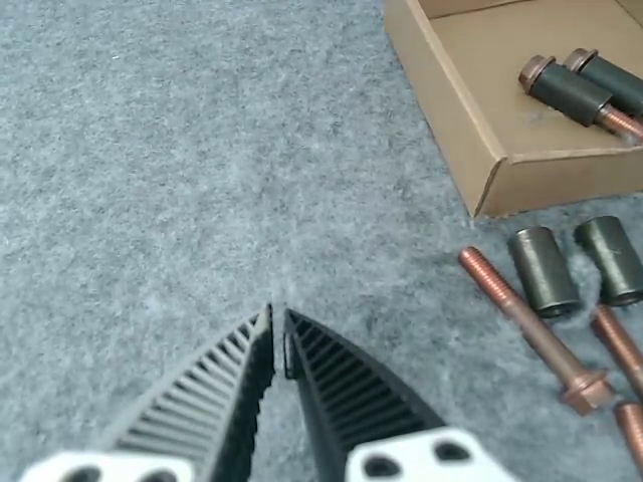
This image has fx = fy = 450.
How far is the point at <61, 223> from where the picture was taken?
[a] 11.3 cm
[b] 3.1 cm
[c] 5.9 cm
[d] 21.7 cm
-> d
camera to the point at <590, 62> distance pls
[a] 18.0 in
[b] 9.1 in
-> b
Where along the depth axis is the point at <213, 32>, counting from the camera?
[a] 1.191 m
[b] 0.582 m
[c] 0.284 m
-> c
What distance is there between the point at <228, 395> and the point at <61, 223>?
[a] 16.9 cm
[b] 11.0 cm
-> a
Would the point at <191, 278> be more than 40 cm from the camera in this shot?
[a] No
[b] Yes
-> a
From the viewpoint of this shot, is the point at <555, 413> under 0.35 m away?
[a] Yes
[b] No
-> a
